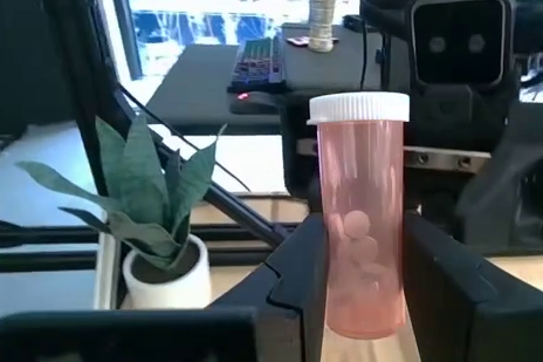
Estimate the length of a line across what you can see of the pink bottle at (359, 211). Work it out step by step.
Actual span ~ 6.2 cm
Opposite edges: (359, 93), (359, 337)
Span in pixels = 337 - 93 = 244 px
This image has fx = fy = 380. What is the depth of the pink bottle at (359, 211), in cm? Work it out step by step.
Distance = focal length * actual span / span in pixels = 380 * 6.2 / 244 = 9.7 cm
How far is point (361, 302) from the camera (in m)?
0.096
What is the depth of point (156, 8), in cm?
337.0
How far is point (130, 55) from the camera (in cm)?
350.0
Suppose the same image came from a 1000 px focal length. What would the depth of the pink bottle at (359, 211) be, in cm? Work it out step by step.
Distance = focal length * actual span / span in pixels = 1000 * 6.2 / 244 = 25.4 cm
